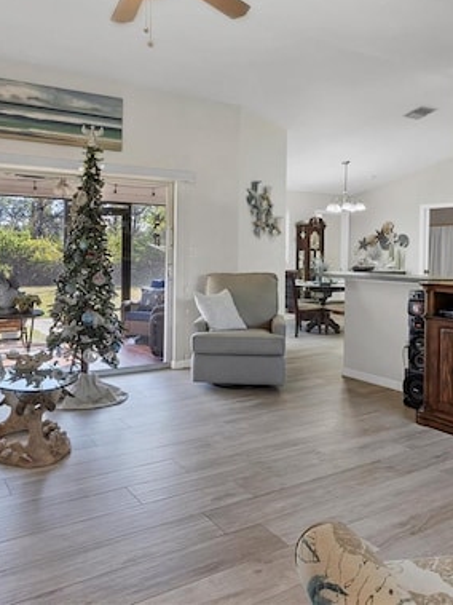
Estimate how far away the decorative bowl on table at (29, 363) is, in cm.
309.6
